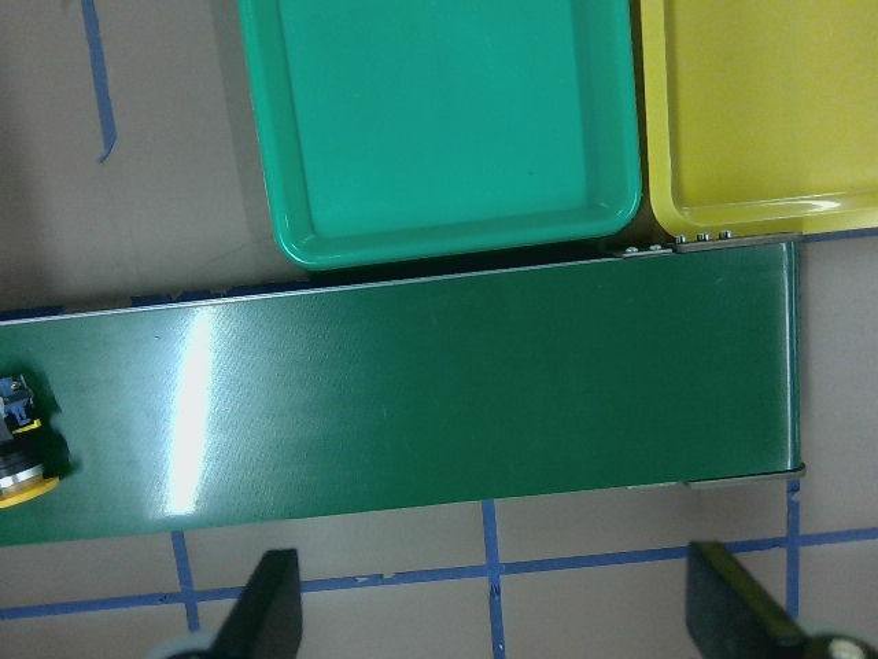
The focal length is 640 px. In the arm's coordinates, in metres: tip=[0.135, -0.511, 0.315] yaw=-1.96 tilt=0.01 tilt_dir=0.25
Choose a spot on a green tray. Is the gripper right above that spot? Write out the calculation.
Green tray: at (428, 126)
Going straight down, the gripper lands at: (463, 379)
Offset right in the image ≈ -0.020 m
Offset up in the image ≈ 0.170 m
Image right, in the arm's axes = (cos(yaw), sin(yaw)) = (cos(-1.96), sin(-1.96)) = (-0.379, -0.925)
Image up, in the arm's axes = (-sin(yaw), cos(yaw)) = (0.925, -0.379)
Move = offset right × image right + offset up × image up = -0.020 × (-0.379, -0.925) + 0.170 × (0.925, -0.379) = (0.165, -0.046) m
Target = tip + move = (0.135, -0.511) + (0.165, -0.046) = (0.300, -0.557) m
Distance to move = √(0.165² + (-0.046)²) = 0.171 m
Lined up (within 0.02 m)? 0.171 ≥ 0.02, so no
